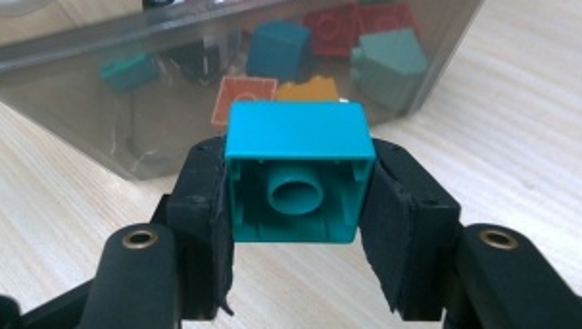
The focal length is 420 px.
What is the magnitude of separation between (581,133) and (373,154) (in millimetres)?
202

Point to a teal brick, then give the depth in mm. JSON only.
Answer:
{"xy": [298, 170], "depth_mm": 91}

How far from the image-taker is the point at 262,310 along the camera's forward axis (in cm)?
20.7

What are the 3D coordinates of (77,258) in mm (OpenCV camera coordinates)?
(-118, 52, 225)

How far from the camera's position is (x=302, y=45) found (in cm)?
15.7

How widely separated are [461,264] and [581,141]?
0.206m

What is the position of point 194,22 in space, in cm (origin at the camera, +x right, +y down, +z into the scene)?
(-2.8, -4.2, 11.9)

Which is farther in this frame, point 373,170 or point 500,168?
point 500,168

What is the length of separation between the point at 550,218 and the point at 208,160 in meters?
0.194

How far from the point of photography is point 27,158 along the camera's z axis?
0.256m

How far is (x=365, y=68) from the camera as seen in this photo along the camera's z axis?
0.185 metres

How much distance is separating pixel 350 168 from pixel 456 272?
0.031 m

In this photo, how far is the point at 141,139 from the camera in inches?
7.60

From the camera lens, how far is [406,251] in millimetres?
77

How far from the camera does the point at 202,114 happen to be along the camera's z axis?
186 mm

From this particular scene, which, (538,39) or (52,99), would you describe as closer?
(52,99)

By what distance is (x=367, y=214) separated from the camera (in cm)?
9.5

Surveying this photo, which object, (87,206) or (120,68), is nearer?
(120,68)
